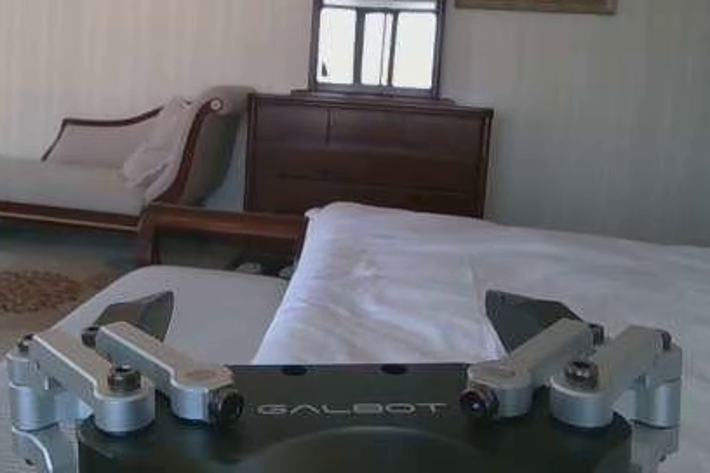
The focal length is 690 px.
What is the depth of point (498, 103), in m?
3.635
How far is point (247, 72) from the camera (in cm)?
383.0
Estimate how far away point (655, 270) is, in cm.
136.2
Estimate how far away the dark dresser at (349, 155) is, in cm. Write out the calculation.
True size ≈ 113.5 cm
Edge pixels: (248, 150), (486, 162)
Apparent size = √((486 - 248)² + (162 - 150)²) = 238 px
Distance = focal length × true size / apparent size = 690 × 113.5 / 238 = 329.1 cm
